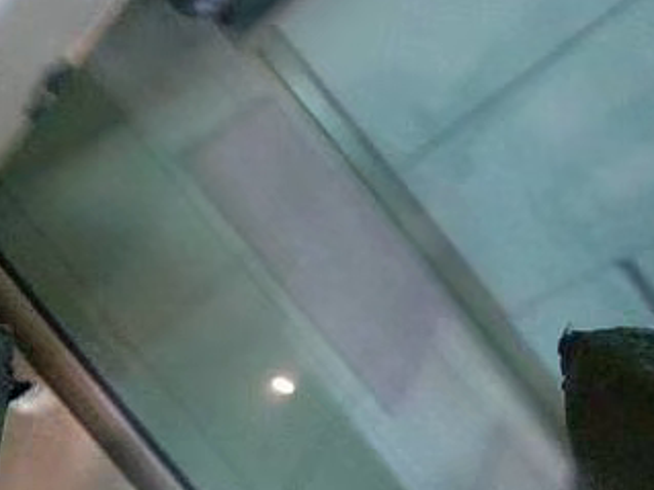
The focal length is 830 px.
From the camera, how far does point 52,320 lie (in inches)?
33.95

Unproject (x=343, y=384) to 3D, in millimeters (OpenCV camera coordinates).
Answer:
(14, 133, 799)

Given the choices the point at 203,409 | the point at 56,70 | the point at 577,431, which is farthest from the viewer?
the point at 203,409

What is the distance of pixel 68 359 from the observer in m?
0.865

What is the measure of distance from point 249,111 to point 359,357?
0.818 ft

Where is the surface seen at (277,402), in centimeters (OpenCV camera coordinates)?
(-5.1, 15.9, 83.3)

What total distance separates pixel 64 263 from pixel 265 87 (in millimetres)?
293

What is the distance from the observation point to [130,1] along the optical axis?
70.3 centimetres

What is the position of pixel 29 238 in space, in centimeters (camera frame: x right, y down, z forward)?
(-31.0, -0.7, 83.9)

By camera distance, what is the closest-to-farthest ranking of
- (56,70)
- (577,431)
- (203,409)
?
(577,431), (56,70), (203,409)

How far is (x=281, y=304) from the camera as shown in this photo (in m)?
0.788

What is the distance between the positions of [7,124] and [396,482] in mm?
509

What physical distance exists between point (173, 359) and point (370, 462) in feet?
0.738

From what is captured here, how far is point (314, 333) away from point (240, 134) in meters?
0.199

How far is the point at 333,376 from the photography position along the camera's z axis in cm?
79.9

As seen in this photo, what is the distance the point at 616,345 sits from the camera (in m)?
0.093

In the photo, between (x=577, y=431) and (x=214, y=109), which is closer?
(x=577, y=431)

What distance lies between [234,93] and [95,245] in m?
0.220

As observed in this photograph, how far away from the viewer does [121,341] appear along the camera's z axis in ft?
2.798

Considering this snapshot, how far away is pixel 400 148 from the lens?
70.7 centimetres

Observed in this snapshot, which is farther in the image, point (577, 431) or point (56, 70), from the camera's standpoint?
point (56, 70)

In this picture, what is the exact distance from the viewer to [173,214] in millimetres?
782
